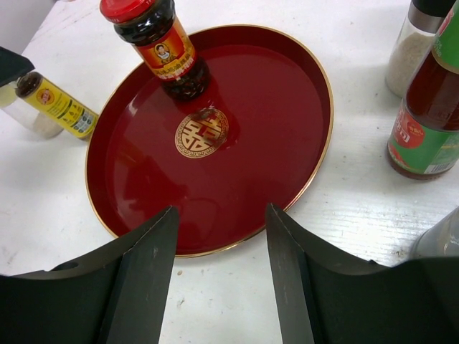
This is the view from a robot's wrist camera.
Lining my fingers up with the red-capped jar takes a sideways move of 6.7 centimetres left.
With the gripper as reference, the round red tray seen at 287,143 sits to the right.
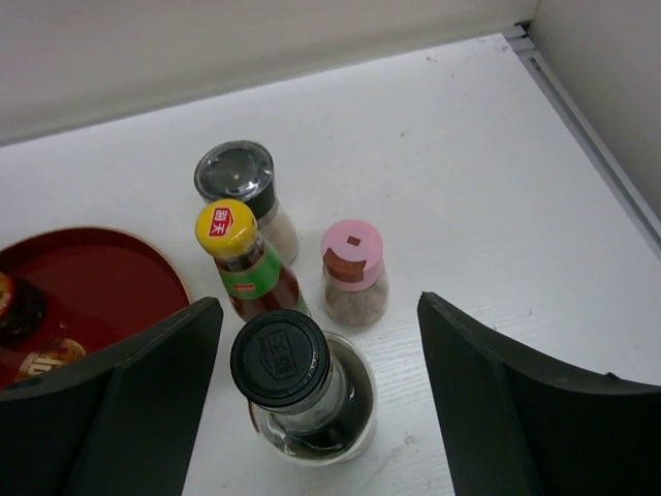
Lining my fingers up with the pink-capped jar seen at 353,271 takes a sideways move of 2.1 centimetres right.
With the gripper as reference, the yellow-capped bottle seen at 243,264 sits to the left.
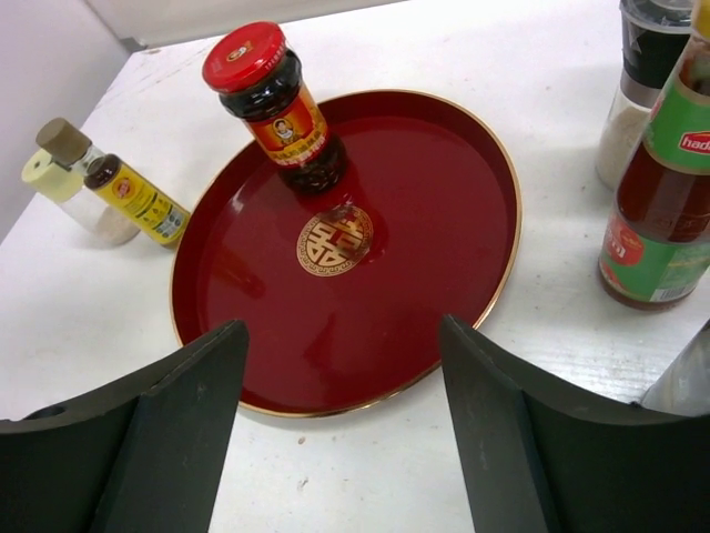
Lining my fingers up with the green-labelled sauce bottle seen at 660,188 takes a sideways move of 13.2 centimetres right.
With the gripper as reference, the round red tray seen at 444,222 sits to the right.
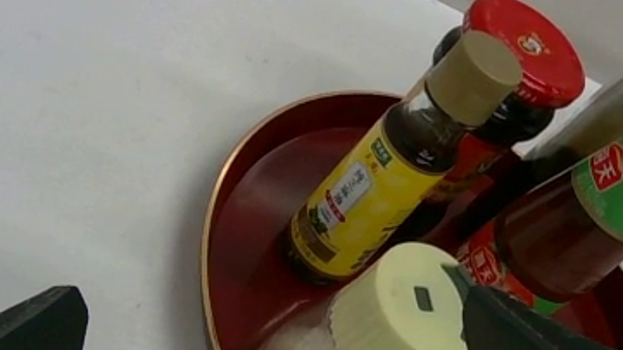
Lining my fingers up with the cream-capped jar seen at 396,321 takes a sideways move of 3.9 centimetres right.
